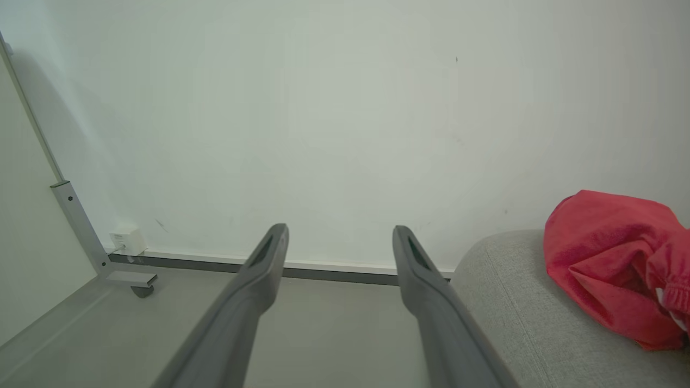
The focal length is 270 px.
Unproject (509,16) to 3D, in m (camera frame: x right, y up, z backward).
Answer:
(0.298, 0.324, -0.497)

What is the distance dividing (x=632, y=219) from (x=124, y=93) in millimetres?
1007

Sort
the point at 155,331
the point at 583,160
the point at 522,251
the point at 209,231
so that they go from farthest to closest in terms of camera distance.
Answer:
the point at 209,231, the point at 155,331, the point at 583,160, the point at 522,251

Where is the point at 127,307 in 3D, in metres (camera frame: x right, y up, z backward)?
(-0.660, -0.342, -0.760)

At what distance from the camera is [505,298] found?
1.034ft

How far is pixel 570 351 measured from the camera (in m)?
0.228

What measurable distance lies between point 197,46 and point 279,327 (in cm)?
70.8

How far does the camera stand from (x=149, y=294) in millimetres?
801

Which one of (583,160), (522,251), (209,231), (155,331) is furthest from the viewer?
(209,231)

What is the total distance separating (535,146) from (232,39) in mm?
696

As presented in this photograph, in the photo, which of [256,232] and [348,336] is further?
[256,232]

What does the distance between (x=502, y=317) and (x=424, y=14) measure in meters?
0.531

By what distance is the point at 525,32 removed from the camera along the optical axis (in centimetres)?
50.2

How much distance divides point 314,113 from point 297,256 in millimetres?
428

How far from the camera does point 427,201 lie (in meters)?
0.667

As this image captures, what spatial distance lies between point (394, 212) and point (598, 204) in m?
0.444

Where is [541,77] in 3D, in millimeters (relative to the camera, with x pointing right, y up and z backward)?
(380, 225, -524)

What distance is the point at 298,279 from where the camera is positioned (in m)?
0.846

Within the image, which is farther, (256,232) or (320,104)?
(256,232)

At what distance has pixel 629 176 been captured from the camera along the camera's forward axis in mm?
557

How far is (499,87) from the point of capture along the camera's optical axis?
1.787ft

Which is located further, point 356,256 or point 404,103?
point 356,256

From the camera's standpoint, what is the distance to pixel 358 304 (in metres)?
0.734
